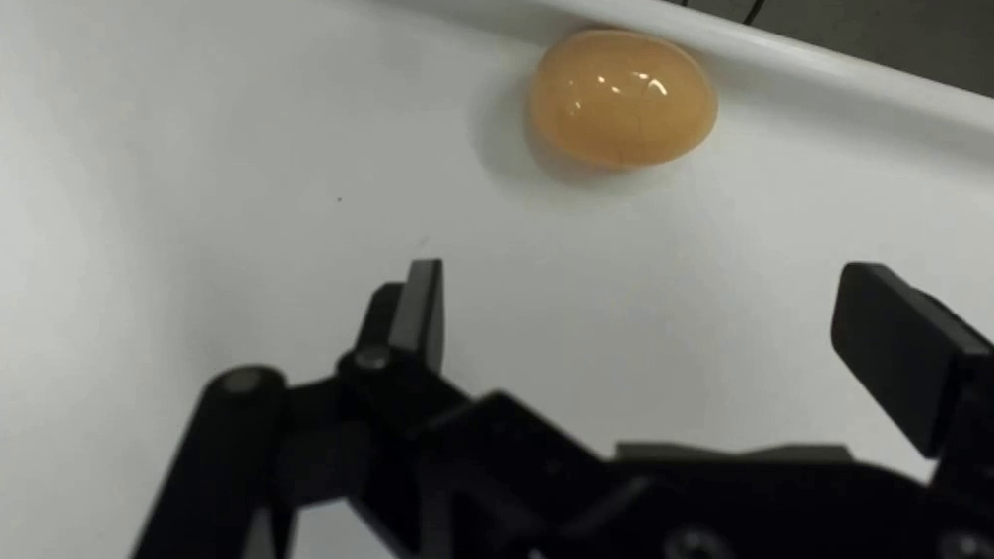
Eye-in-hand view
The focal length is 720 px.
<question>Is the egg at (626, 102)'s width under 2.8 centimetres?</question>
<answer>No.</answer>
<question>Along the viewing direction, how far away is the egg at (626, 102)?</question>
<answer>~24.3 centimetres.</answer>
